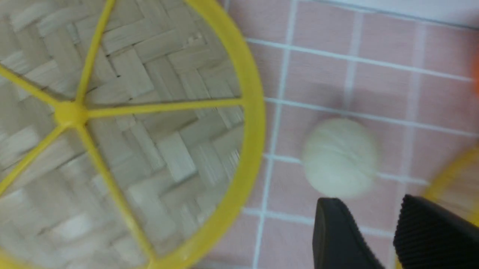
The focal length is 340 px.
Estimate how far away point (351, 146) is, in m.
0.198
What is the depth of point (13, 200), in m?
0.192
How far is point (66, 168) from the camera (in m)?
0.192
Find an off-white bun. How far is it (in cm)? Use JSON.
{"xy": [341, 148], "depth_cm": 19.6}
